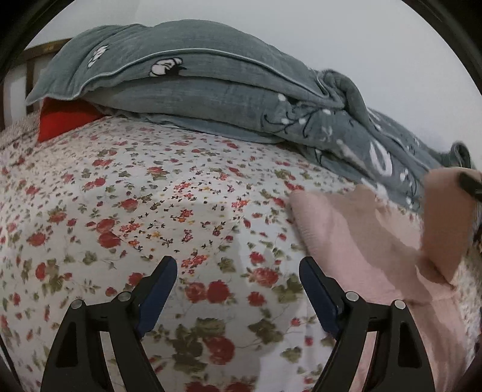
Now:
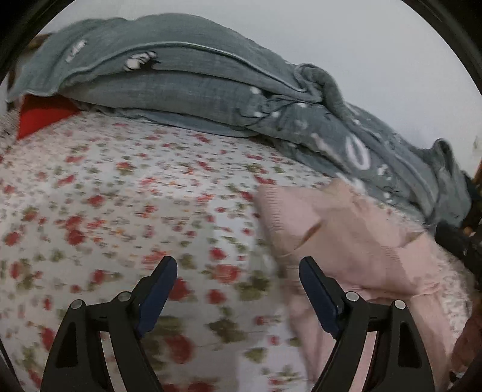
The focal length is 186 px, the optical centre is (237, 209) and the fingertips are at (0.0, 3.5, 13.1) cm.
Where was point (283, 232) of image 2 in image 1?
[315, 237]
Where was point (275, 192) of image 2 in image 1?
[305, 198]
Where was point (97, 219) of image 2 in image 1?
[131, 222]
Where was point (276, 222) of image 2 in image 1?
[308, 228]
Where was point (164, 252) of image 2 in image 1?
[202, 256]
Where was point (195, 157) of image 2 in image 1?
[226, 163]
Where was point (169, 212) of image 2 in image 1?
[205, 217]
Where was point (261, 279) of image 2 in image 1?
[295, 282]
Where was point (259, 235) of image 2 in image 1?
[292, 240]
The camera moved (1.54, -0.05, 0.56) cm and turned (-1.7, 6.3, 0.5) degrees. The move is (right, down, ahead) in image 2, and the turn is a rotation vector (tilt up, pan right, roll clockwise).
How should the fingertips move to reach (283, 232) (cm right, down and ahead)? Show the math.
Match in image 1: (315, 237)
Lens distortion: too large to triangulate
Depth ~ 17.5 cm
Right of the camera = (x - centre x) * depth / focal length = (283 - 237) * 17.5 / 186 = 4.3 cm
Down from the camera = (y - centre y) * depth / focal length = (232 - 209) * 17.5 / 186 = 2.2 cm
Offset = (right, down, depth) - fingertips = (4.3, 2.2, 17.5) - (0.0, 3.5, 13.1) = (4.3, -1.3, 4.4) cm
Is that point where the fingertips would close? no
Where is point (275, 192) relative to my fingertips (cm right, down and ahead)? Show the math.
Match in image 1: (305, 198)
Lens distortion: small
Corrected for the turn = (305, 198) rotated by (1.7, -6.3, -0.5) degrees = (283, 192)
Parallax in x = 283 - 275 = 8 px, too small to triangulate
Depth ~ 20.8 cm
Right of the camera = (x - centre x) * depth / focal length = (275 - 237) * 20.8 / 186 = 4.2 cm
Down from the camera = (y - centre y) * depth / focal length = (192 - 209) * 20.8 / 186 = -1.9 cm
Offset = (right, down, depth) - fingertips = (4.2, -1.9, 20.8) - (0.0, 3.5, 13.1) = (4.2, -5.4, 7.7) cm
Is that point where the fingertips would close? no
